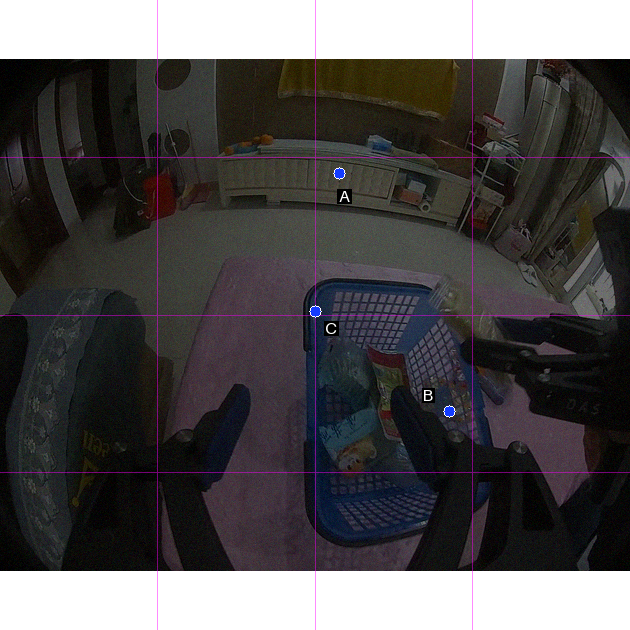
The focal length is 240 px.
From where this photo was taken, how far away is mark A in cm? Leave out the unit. 129.3
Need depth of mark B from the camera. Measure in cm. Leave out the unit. 23.8
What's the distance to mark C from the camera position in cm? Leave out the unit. 25.1
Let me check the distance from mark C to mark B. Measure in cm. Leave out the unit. 19.4
